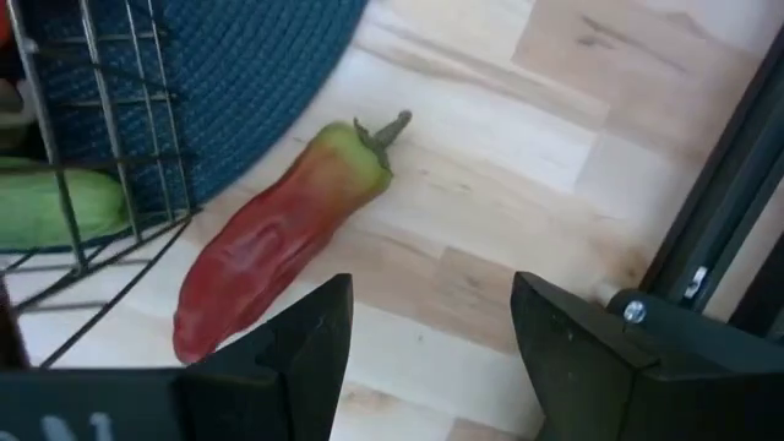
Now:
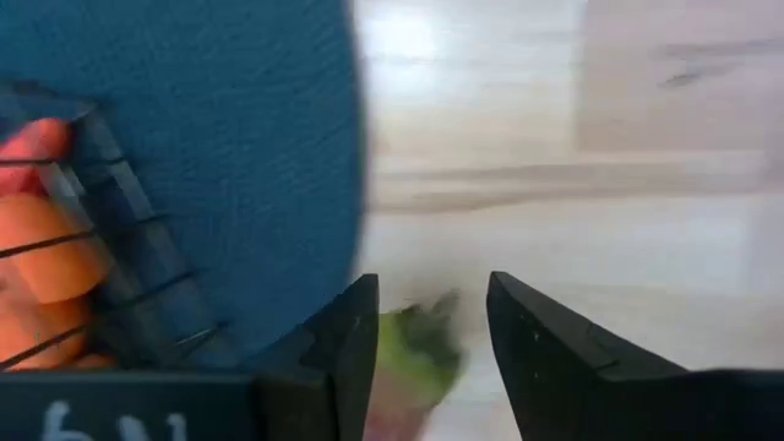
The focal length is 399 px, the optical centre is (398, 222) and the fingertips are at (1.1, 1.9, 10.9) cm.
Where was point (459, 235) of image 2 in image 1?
[416, 93]
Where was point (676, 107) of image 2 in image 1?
[578, 58]
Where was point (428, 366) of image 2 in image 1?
[373, 163]
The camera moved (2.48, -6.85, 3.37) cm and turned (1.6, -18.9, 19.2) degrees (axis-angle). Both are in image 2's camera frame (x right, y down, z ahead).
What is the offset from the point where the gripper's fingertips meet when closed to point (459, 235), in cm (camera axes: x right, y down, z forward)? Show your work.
Same point in image 1: (416, 93)
Lens distortion: small
With the camera's turn undone = (416, 93) rotated by (-1.6, 18.9, -19.2) degrees = (506, 77)
Disparity in y = 77 - 235 = -158 px
Pixels from centre = 77 - 222 = -145 px
Depth = (focal length * move down - pixels from centre * move ahead) / disparity = (399 * (-6.85) - (-145) * 3.37) / (-158) = (-2733.15 - (-488.65)) / (-158) = -2244.5 / (-158) = 14.2 cm
Right of the camera = (x - centre x) * depth / focal length = (459 - 398) * 14.2 / 399 = 2.2 cm
Down from the camera = (y - centre y) * depth / focal length = (235 - 222) * 14.2 / 399 = 0.5 cm
From the fingertips = (right, down, depth) - fingertips = (2.2, 0.5, 14.2) - (1.1, 1.9, 10.9) = (1.1, -1.4, 3.3) cm
Is that point where the fingertips would close? no
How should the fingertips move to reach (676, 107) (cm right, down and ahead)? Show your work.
Same point in image 1: (578, 58)
Lens distortion: small
With the camera's turn undone = (578, 58) rotated by (-1.6, 18.9, -19.2) degrees = (681, -46)
Disparity in y = -46 - 107 = -153 px
Pixels from centre = -46 - 222 = -268 px
Depth = (focal length * move down - pixels from centre * move ahead) / disparity = (399 * (-6.85) - (-268) * 3.37) / (-153) = (-2733.15 - (-903.16)) / (-153) = -1829.99 / (-153) = 12.0 cm
Right of the camera = (x - centre x) * depth / focal length = (676 - 398) * 12.0 / 399 = 8.4 cm
Down from the camera = (y - centre y) * depth / focal length = (107 - 222) * 12.0 / 399 = -3.5 cm
From the fingertips = (right, down, depth) - fingertips = (8.4, -3.5, 12.0) - (1.1, 1.9, 10.9) = (7.3, -5.4, 1.1) cm
Is that point where the fingertips would close? no
